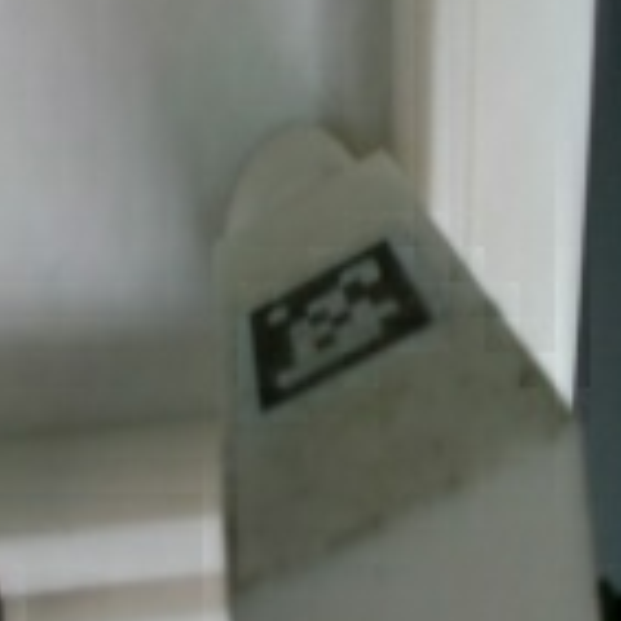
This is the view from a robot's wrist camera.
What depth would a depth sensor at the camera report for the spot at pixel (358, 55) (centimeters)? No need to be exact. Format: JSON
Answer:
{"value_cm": 14}
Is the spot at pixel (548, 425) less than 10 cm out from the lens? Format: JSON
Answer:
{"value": true}
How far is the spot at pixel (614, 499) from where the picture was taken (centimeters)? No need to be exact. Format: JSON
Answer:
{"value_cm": 17}
